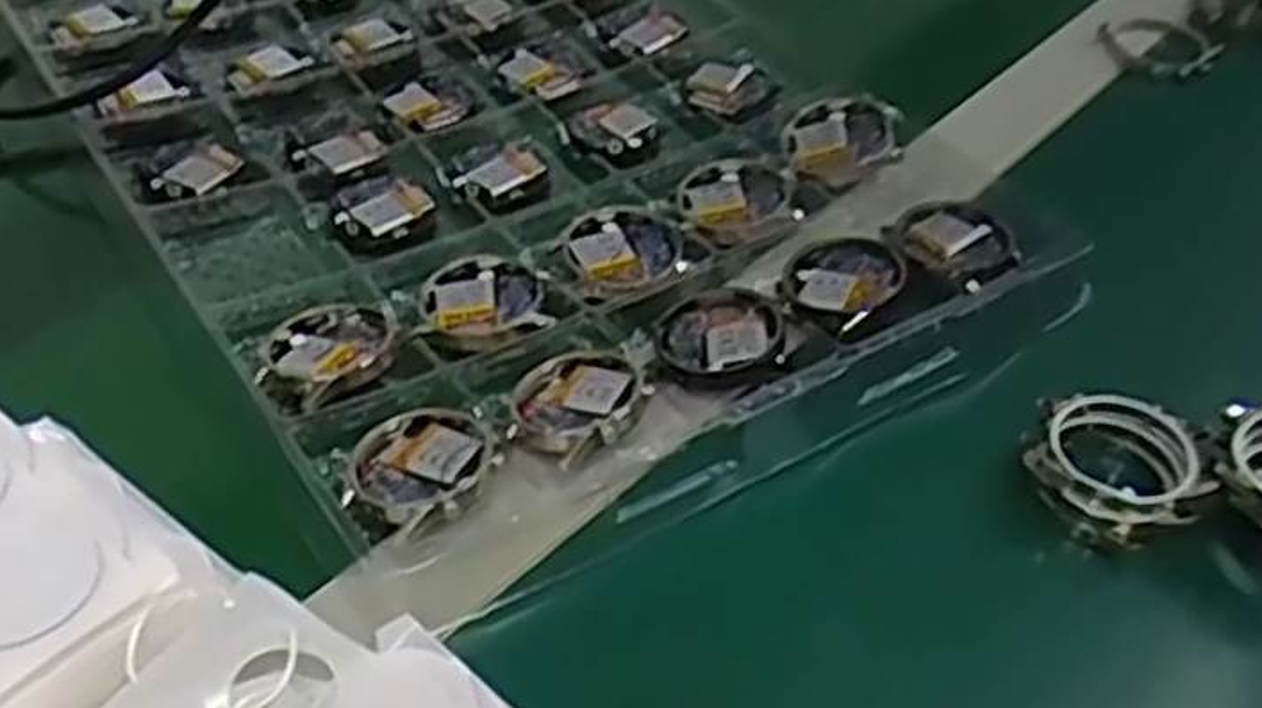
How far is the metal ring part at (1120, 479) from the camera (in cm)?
42.2
